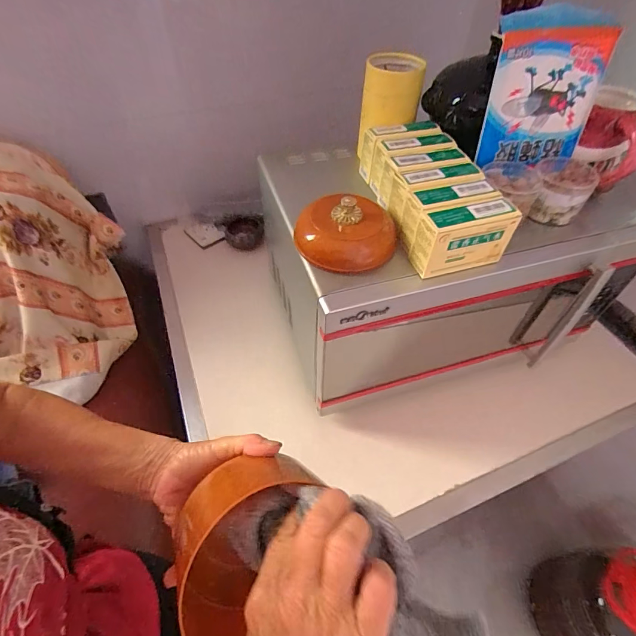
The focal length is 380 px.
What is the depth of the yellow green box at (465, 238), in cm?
43.4
